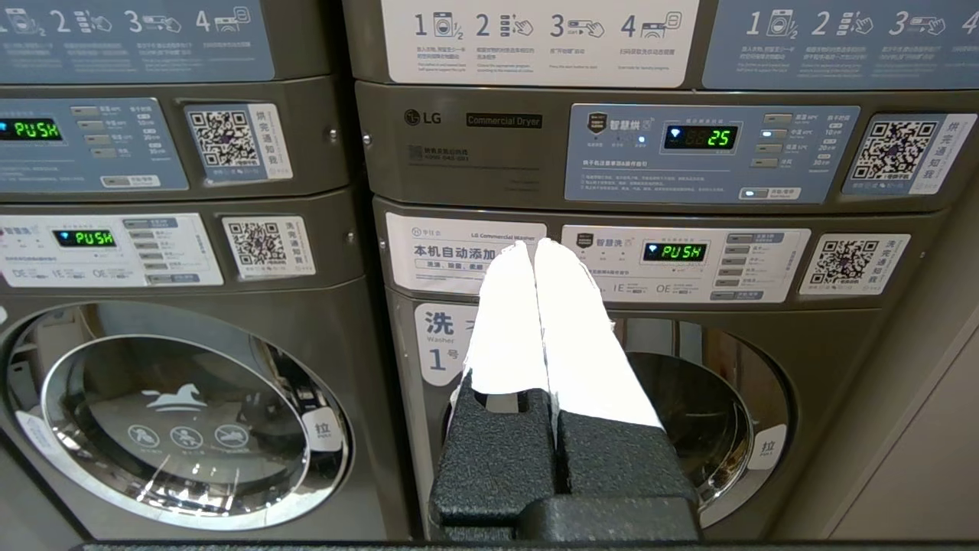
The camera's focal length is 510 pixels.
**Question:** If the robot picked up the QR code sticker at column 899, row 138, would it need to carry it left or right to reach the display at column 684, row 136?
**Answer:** left

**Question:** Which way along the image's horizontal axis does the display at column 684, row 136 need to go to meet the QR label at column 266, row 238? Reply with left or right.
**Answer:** left

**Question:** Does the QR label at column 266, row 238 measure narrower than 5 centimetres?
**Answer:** no

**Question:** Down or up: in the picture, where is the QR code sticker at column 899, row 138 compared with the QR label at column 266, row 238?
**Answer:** up

